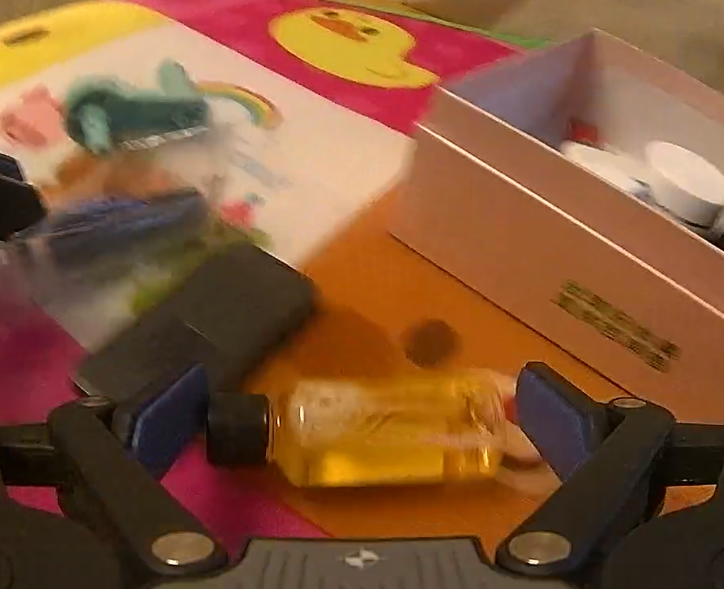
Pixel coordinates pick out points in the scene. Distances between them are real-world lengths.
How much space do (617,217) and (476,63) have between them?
0.883ft

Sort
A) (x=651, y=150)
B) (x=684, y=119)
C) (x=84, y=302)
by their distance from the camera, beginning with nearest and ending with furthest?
(x=84, y=302) → (x=651, y=150) → (x=684, y=119)

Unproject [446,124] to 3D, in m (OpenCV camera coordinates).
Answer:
(0.031, -0.061, 0.211)

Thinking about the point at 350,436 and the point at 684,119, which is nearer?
the point at 350,436

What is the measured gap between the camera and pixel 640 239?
0.609 ft

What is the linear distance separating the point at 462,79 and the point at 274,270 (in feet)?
0.333

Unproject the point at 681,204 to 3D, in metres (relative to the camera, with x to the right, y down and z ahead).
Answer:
(0.157, -0.041, 0.265)

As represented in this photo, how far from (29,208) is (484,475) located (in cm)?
15.7

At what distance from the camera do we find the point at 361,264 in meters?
0.237

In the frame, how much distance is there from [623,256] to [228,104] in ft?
0.693

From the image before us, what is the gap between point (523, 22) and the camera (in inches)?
18.44

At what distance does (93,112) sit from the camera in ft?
0.777

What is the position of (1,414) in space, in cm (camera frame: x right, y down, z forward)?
(-10.6, 3.8, 15.5)

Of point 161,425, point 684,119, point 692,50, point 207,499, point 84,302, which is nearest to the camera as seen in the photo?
point 161,425

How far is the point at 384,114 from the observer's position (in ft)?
1.075

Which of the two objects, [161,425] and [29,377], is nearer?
[161,425]

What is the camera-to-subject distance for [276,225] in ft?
0.798

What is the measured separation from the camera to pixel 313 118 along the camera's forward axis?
0.309m

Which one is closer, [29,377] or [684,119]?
[29,377]

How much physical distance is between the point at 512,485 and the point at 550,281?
0.250 feet

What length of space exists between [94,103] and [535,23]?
0.379 meters

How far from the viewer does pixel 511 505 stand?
174 mm

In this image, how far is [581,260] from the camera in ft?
0.659
